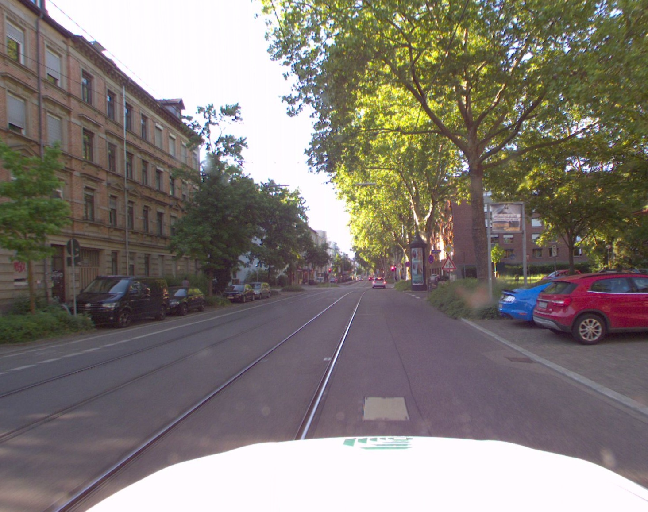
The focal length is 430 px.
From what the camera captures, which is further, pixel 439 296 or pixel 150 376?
pixel 439 296

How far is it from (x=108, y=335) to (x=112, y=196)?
17.6 metres

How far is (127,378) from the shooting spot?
713cm

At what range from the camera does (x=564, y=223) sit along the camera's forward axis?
2807cm

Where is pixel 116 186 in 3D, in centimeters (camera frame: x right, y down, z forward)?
(-1306, -436, 2955)

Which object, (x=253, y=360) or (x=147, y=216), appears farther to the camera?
(x=147, y=216)

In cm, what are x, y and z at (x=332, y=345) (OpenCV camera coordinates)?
(24, 196, 942)

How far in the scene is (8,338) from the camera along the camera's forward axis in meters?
12.9

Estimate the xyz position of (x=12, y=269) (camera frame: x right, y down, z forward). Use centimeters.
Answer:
(-1391, 68, 2123)

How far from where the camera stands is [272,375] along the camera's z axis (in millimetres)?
6698

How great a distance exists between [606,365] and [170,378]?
711cm

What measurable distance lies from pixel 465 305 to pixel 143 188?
26.0m

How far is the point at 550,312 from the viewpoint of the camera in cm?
902

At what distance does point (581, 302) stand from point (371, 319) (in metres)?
7.48

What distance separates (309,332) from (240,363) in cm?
409

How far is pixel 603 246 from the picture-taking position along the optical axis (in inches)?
1707

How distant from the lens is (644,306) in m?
8.43

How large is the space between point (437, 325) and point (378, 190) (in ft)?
118

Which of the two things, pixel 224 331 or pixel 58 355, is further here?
pixel 224 331

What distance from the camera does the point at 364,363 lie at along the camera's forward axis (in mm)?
7400

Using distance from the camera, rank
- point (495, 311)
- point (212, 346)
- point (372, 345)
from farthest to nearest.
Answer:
point (495, 311) > point (212, 346) > point (372, 345)

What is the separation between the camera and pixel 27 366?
890cm

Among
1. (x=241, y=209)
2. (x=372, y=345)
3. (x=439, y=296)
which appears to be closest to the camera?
(x=372, y=345)
